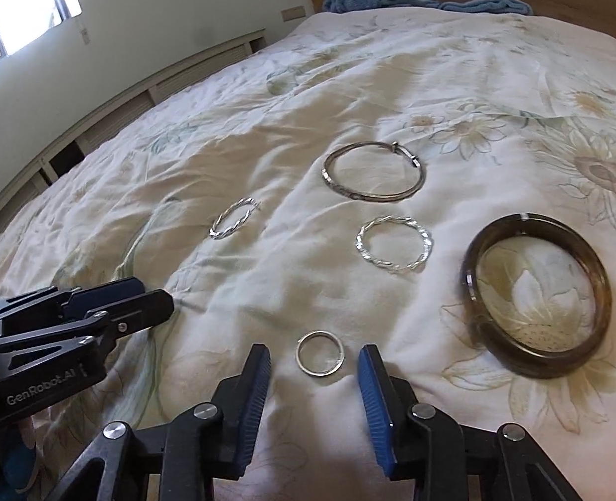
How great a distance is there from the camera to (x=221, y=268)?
17.2cm

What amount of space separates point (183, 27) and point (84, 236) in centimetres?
164.1

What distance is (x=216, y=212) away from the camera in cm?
21.4

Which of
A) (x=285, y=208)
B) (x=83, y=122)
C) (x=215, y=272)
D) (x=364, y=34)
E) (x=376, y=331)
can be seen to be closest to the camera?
(x=376, y=331)

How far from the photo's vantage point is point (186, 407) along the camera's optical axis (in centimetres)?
11.5

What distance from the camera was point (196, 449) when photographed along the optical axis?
0.192 ft

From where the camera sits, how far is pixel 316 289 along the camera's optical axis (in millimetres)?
142

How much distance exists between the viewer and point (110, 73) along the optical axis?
3.376 feet

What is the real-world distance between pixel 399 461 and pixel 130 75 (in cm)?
165.1

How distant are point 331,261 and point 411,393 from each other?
0.265ft

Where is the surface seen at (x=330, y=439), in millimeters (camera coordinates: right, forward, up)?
(7, 89, -63)

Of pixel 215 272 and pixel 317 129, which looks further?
pixel 317 129

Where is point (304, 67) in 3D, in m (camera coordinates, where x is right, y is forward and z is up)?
(-0.007, 0.478, 0.328)

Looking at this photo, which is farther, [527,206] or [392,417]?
[527,206]

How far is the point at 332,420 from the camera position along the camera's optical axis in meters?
0.095

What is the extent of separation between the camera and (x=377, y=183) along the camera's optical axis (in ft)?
0.628

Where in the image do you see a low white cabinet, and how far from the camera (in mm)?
[168, 80], 1312 mm

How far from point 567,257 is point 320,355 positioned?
12.4cm
